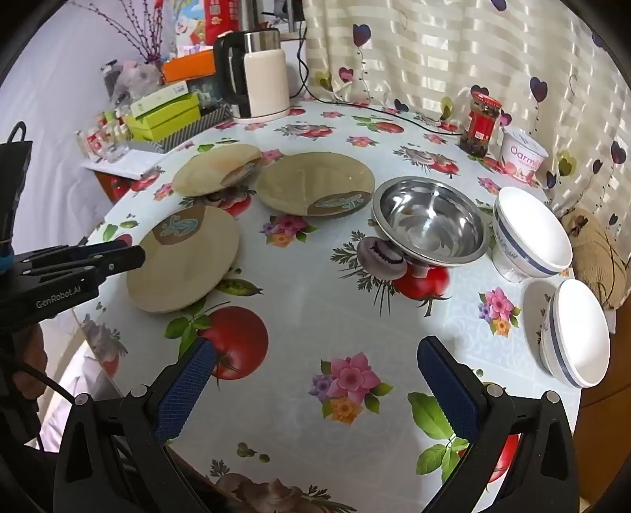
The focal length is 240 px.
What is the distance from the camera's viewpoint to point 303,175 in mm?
312

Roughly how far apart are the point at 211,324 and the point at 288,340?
7.2 centimetres

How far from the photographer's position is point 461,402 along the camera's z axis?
61mm

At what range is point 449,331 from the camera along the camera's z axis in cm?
18.4

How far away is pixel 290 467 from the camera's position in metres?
0.129

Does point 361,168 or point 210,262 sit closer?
point 210,262

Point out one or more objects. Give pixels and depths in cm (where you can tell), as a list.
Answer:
- round table [300,300]: 21.1 cm
- sauce jar [481,124]: 32.4 cm
- steel bowl [432,221]: 25.1 cm
- yoghurt tub [523,156]

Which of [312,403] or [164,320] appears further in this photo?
[164,320]

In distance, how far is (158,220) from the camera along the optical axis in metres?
0.291

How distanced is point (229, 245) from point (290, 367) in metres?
0.137

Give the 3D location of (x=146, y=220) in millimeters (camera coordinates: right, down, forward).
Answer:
(-252, -72, 295)

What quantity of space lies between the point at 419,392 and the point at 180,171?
1.415 ft

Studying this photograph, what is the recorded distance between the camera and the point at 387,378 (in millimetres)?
167

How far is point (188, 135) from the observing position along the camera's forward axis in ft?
1.524

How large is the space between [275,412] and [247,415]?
0.022 metres

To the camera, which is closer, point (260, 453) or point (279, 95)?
point (260, 453)

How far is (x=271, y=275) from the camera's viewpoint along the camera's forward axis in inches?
8.94

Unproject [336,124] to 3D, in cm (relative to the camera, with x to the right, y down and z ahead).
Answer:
(4.5, -30.3, 44.6)
